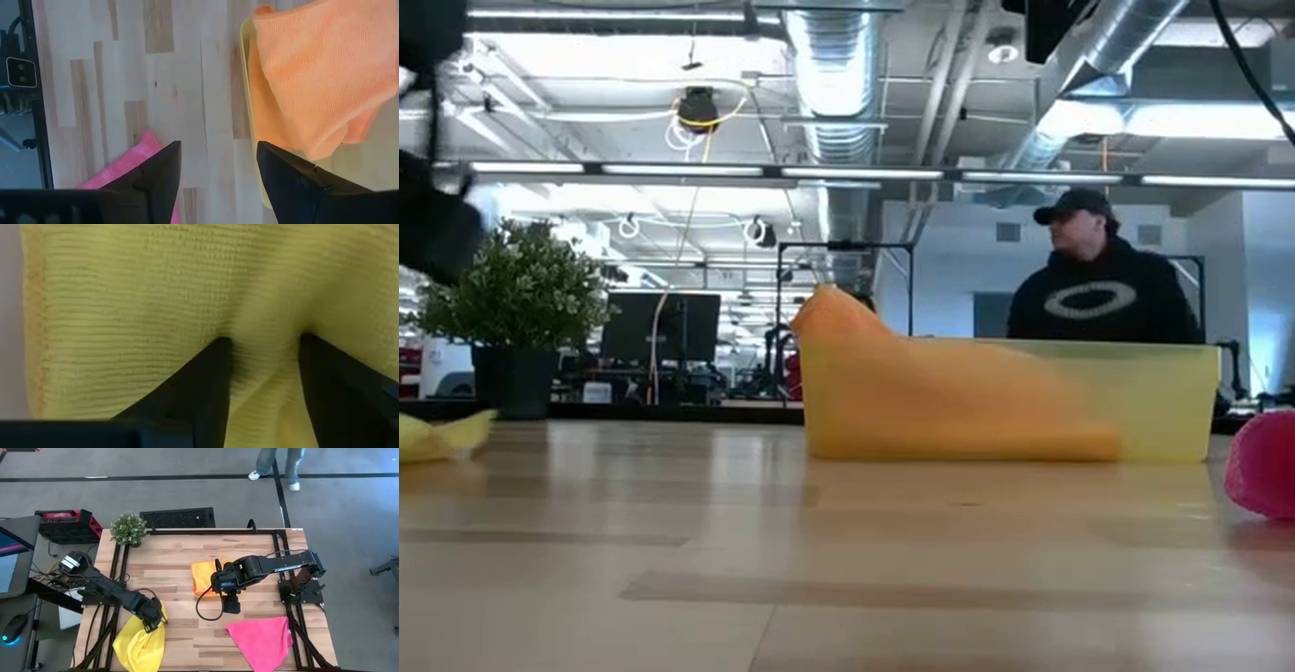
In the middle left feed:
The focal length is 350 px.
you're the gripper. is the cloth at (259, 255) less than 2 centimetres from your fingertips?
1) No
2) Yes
1
